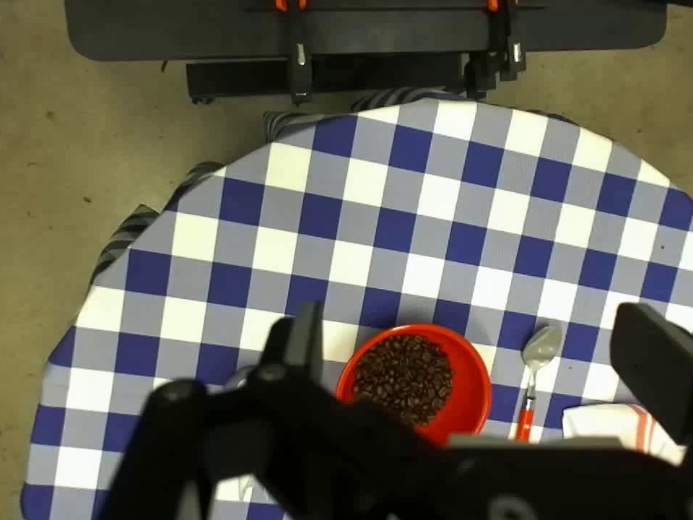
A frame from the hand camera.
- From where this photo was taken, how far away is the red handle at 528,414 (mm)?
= 603
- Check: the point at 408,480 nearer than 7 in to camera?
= Yep.
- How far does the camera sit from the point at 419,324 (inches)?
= 20.7
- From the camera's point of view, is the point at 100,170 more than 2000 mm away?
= Nope.
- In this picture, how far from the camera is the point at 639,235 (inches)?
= 23.2
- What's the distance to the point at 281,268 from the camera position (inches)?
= 21.7
